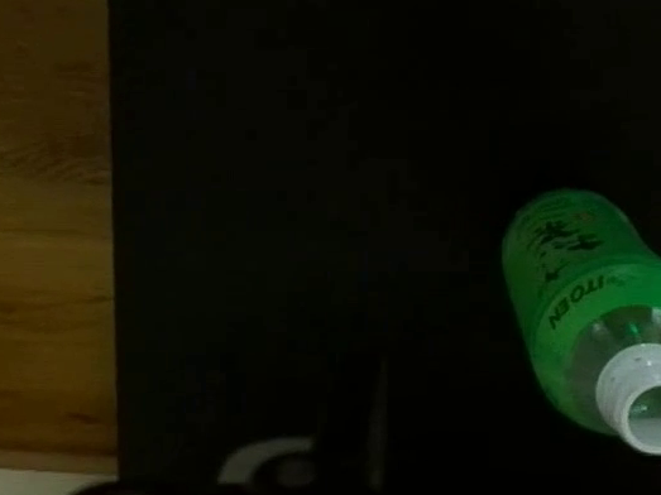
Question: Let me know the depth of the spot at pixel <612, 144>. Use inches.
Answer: The spot at pixel <612, 144> has a depth from the camera of 17.7 inches.

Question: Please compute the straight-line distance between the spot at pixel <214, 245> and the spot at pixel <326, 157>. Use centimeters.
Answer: The distance separating the spot at pixel <214, 245> and the spot at pixel <326, 157> is roughly 7.4 centimeters.

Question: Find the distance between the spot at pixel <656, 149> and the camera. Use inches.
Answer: The spot at pixel <656, 149> sits 17.6 inches from the camera.

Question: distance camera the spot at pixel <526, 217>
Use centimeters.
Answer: Relative to the camera, the spot at pixel <526, 217> sits at a depth of 43.6 centimeters.

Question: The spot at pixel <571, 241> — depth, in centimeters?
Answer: The estimated depth of the spot at pixel <571, 241> from the camera is 36.4 centimeters.

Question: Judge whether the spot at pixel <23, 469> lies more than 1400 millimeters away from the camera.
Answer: No.

